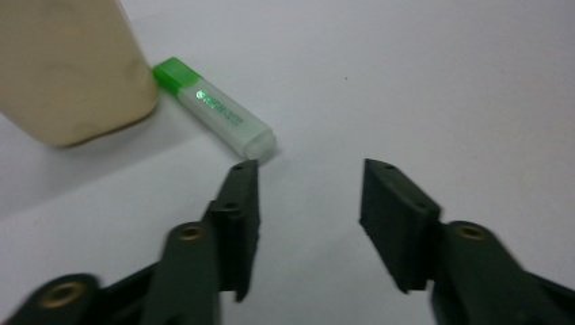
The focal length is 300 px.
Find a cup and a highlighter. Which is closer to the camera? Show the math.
Cup: at (68, 67), depth ≈ 15.5 cm
Highlighter: at (216, 113), depth ≈ 19.1 cm
Compare the depths: 15.5 < 19.1
Answer: cup
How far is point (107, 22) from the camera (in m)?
0.152
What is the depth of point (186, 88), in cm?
20.6
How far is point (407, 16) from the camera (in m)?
0.282
